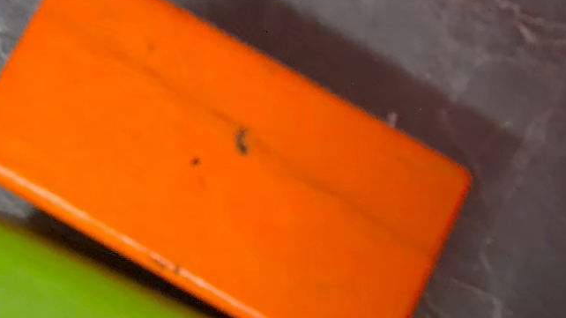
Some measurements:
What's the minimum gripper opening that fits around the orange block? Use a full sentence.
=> For the orange block, the width is 2.9 centimetres.
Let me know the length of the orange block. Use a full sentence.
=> Based on the photo, the length of the orange block is estimated at 5.9 centimetres.
